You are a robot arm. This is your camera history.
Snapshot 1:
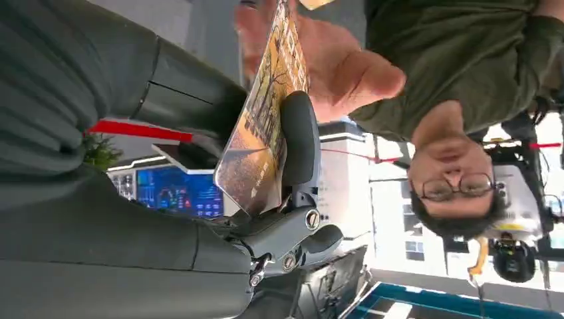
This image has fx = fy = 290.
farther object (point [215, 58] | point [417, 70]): Point [215, 58]
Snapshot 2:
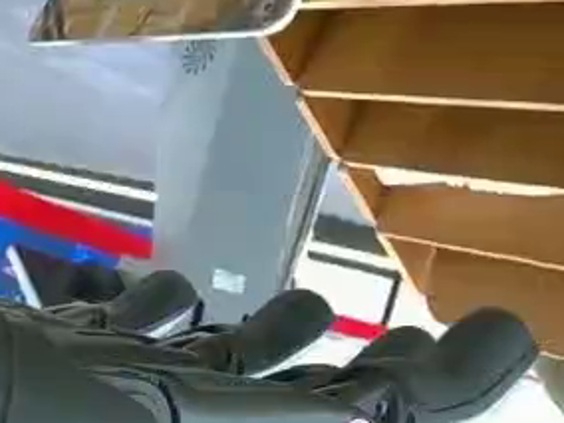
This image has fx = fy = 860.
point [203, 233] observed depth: 1.3 m
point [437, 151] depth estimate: 0.2 m
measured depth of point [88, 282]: 1.3 m
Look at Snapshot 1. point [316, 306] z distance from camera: 2.9 m
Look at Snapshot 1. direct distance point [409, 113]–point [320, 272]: 2.4 m
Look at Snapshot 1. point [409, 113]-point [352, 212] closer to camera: Point [409, 113]
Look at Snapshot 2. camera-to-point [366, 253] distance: 5.9 m
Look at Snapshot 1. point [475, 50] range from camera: 0.7 m
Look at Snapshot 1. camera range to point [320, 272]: 2.8 m
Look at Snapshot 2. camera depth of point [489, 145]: 0.2 m
